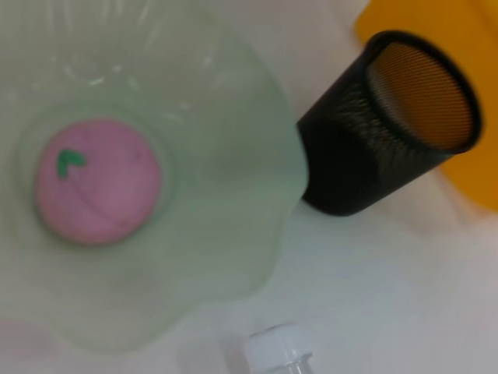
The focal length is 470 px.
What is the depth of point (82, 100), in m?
0.29
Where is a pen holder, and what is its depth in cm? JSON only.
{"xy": [388, 132], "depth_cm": 25.2}
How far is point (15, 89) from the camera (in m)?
0.28
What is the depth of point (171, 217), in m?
0.28
